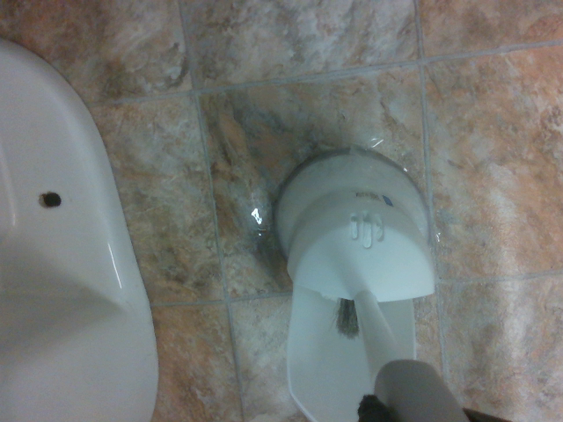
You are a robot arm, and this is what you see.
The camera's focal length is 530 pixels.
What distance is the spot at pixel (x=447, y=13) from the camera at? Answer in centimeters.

Close to 44.6 cm.

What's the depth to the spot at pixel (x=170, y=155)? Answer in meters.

Around 0.492 m.

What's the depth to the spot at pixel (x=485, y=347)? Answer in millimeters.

About 502 mm.

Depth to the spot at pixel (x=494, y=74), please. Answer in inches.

Its depth is about 17.8 in.

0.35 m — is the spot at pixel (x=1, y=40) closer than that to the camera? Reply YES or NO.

NO.

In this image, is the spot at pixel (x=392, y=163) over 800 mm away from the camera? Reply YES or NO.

NO.

